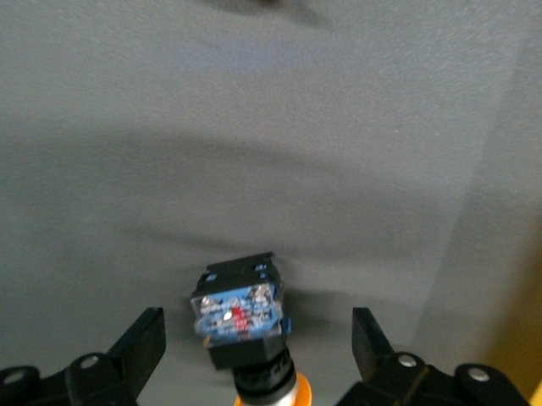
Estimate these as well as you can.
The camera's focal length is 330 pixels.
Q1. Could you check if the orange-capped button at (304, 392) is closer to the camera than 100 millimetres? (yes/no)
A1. no

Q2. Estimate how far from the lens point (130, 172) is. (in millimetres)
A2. I'd estimate 145 millimetres.

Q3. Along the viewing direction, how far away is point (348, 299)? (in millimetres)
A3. 164 millimetres.

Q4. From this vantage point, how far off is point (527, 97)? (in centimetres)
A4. It's about 13.3 centimetres away.

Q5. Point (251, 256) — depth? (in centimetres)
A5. Its depth is about 15.7 centimetres.

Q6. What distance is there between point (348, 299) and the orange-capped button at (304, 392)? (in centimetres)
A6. Estimated: 5.0 centimetres.

